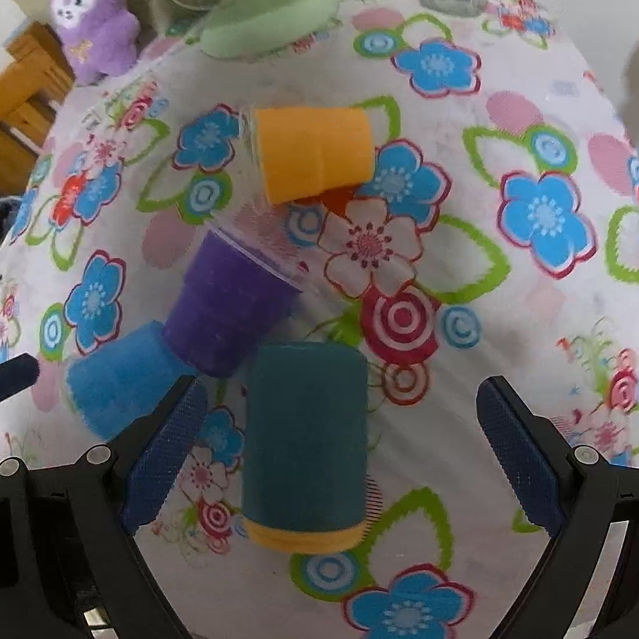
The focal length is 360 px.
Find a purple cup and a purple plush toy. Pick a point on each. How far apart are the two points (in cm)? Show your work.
Purple cup: pixel (235, 294), depth ≈ 17.7 cm
Purple plush toy: pixel (97, 29), depth ≈ 29.7 cm
Offset in the image plane ≈ 43.1 cm
Depth offset = 29.7 - 17.7 = 12.0 cm
Straight-line distance = √(offset in the image plane² + depth offset²) = √(43.1² + 12.0²) = 44.7 cm
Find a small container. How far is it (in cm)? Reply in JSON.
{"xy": [307, 391], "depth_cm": 16.4}
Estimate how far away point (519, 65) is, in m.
0.27
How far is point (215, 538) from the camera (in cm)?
19.1
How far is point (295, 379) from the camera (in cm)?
16.6
